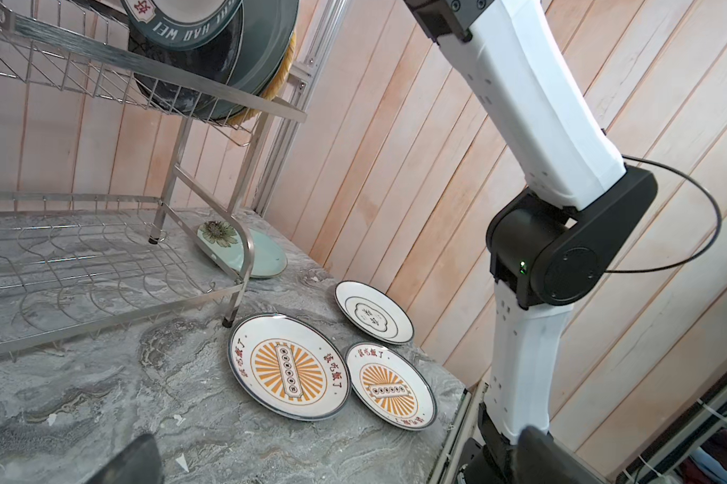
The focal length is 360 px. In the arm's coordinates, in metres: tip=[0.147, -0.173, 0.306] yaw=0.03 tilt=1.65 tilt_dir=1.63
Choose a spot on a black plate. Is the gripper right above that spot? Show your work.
Black plate: pixel (217, 54)
Spot straight below the gripper: below the image
Gap right in the image ≈ -0.156 m
Gap up in the image ≈ 0.360 m
Image right, in the arm's axes = (cos(yaw), sin(yaw)) = (cos(0.03), sin(0.03)) = (1.000, 0.030)
Image up, in the arm's axes = (-sin(yaw), cos(yaw)) = (-0.030, 1.000)
Move = gap right × image right + gap up × image up = -0.156 × (1.000, 0.030) + 0.360 × (-0.030, 1.000) = (-0.167, 0.355) m
Goal = tip + move = (0.147, -0.173) + (-0.167, 0.355) = (-0.020, 0.182) m
Length of the move = √((-0.167)² + 0.355²) = 0.392 m
Lined up (within 0.02 m)? 0.392 ≥ 0.02, so no
